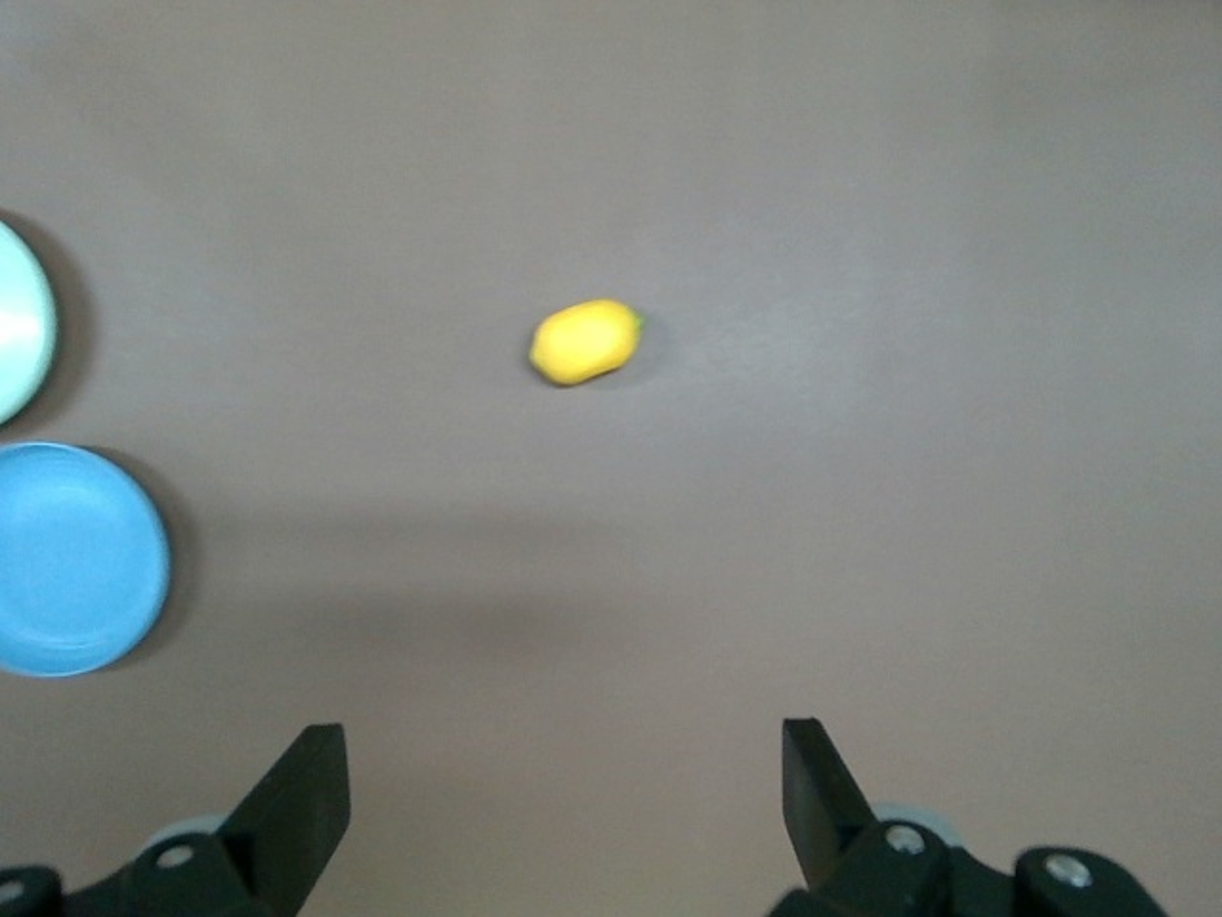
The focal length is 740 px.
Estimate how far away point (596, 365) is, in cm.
57.8
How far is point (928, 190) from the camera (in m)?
0.61
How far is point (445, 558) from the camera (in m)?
0.63
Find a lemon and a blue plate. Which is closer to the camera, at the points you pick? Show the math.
Lemon: at (585, 342), depth ≈ 57.0 cm
Blue plate: at (77, 556), depth ≈ 62.9 cm
Depths: 57.0 < 62.9
Closer to the camera: lemon
